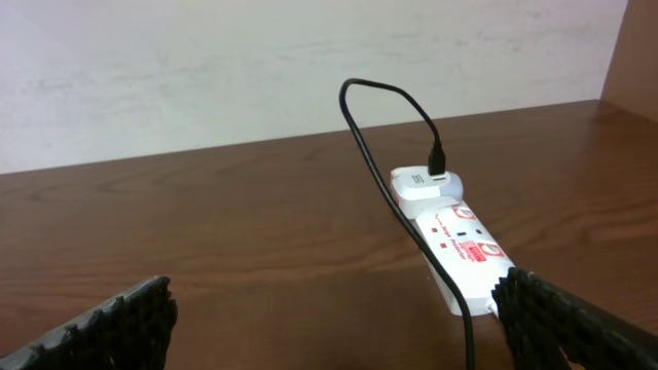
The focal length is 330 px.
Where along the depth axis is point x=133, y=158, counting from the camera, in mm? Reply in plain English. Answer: Seen from the camera, point x=133, y=158 lies at a depth of 617 mm.
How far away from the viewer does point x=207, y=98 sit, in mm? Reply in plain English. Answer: From the viewpoint of this photo, point x=207, y=98 is 575 mm away.
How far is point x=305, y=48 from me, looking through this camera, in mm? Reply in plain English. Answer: Point x=305, y=48 has a depth from the camera of 546 mm.
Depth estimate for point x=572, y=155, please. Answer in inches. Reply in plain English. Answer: From where the picture was taken, point x=572, y=155 is about 18.0 in away.
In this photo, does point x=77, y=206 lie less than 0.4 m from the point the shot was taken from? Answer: no
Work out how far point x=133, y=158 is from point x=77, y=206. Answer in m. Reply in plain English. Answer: Point x=133, y=158 and point x=77, y=206 are 0.149 m apart.
